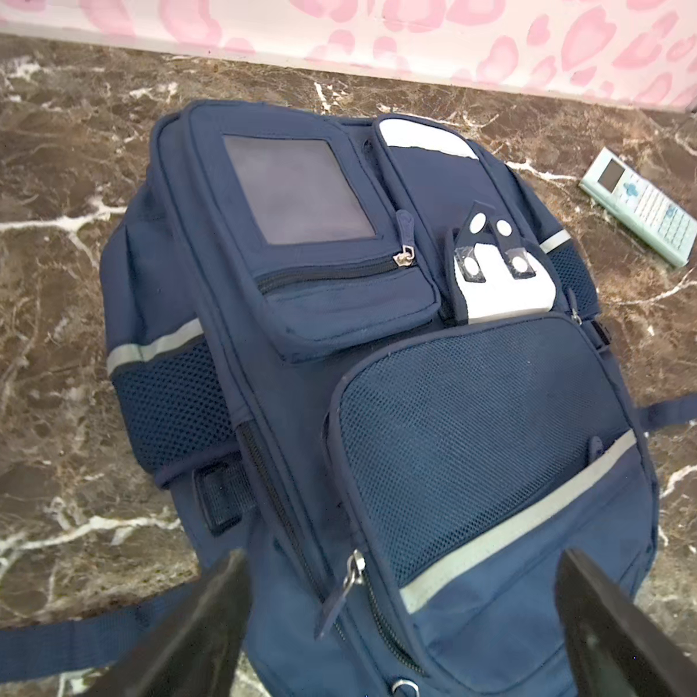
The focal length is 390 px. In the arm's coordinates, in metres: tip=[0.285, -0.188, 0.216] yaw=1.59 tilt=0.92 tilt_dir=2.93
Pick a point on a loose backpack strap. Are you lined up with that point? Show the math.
Loose backpack strap: pixel (57, 645)
Spot straight below the gripper: (349, 553)
Error right in the image ≈ -0.144 m
Error up in the image ≈ -0.047 m
Image right, in the arm's axes = (cos(yaw), sin(yaw)) = (cos(1.59), sin(1.59)) = (-0.019, 1.000)
Image up, in the arm's axes = (-sin(yaw), cos(yaw)) = (-1.000, -0.019)
Move = error right · image right + error up · image up = -0.144 · (-0.019, 1.000) + (-0.047) · (-1.000, -0.019) = (0.050, -0.143) m
Target = tip + move = (0.285, -0.188) + (0.050, -0.143) = (0.335, -0.331) m
Length of the move = √(0.050² + (-0.143)²) = 0.151 m
Lined up (within 0.02 m)? 0.151 ≥ 0.02, so no
